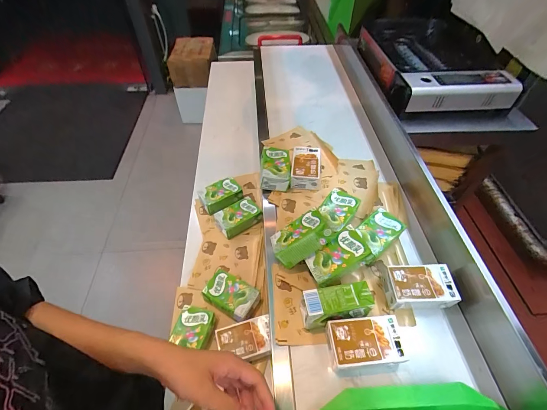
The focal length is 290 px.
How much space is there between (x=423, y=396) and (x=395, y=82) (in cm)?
72.7

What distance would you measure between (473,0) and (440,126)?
19.87 inches

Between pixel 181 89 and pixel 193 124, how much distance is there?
30.9 centimetres

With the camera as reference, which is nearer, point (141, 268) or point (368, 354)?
point (368, 354)

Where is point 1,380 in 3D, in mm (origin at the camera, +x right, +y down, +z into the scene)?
(-191, 123, 205)

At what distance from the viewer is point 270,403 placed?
1.123 ft

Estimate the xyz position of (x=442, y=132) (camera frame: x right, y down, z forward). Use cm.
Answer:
(47.5, -20.4, 81.7)

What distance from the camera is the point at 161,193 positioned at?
1853 mm

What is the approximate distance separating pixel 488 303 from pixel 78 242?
2041 millimetres

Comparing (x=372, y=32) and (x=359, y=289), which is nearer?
(x=359, y=289)

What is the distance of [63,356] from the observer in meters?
0.276

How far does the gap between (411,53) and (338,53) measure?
0.408 meters

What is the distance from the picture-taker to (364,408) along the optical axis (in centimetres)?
39.5

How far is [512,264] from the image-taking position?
4.553ft

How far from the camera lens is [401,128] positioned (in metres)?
0.729

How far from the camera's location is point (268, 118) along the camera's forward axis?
0.972m

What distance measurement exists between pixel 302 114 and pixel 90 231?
5.217 feet

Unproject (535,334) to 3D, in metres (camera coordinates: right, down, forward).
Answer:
(1.092, 0.538, 1.209)

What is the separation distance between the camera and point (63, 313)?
0.361 meters

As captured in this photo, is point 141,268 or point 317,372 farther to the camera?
point 141,268

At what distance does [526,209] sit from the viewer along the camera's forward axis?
1.553m

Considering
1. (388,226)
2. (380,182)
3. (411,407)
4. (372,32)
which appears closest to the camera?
(411,407)

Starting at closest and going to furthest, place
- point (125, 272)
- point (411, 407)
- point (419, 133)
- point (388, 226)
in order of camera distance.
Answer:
point (411, 407)
point (388, 226)
point (419, 133)
point (125, 272)
